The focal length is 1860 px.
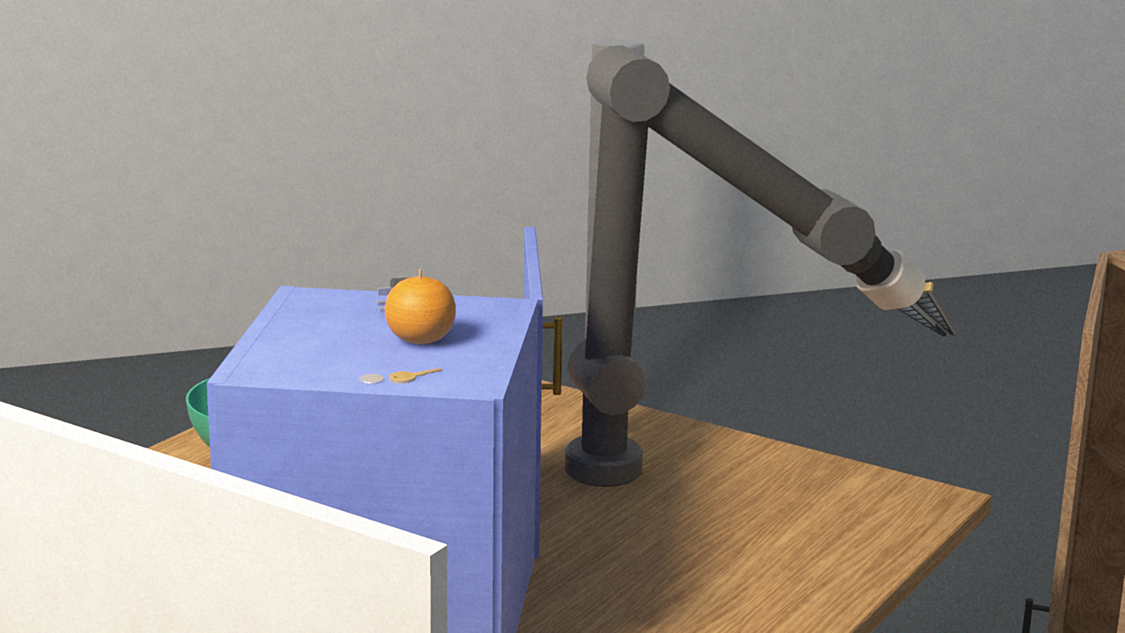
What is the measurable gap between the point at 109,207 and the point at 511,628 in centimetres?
314.7

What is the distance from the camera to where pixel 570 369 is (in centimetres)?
242.5

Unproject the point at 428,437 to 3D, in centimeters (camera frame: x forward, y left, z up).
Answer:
(183.7, 13.2, -11.9)

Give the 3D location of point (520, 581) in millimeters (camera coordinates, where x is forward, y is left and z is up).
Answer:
(2068, 47, -295)

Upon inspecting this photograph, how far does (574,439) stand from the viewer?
2.471 metres

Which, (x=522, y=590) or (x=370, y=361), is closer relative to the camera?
(x=370, y=361)

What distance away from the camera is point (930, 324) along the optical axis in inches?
100.36

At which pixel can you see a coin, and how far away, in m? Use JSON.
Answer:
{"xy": [371, 378], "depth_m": 1.860}

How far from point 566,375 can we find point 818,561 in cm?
273.6

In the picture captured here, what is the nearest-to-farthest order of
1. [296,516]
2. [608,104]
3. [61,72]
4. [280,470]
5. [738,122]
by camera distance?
1. [296,516]
2. [280,470]
3. [608,104]
4. [61,72]
5. [738,122]

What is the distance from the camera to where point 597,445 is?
2415 mm

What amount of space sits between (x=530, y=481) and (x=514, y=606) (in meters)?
0.163

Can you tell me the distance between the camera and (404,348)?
6.391 ft

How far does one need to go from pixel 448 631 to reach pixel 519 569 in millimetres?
166

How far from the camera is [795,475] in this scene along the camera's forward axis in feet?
8.068

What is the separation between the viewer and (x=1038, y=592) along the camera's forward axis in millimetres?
3844

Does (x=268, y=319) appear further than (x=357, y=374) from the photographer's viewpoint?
Yes

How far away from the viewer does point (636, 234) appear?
2.332 metres
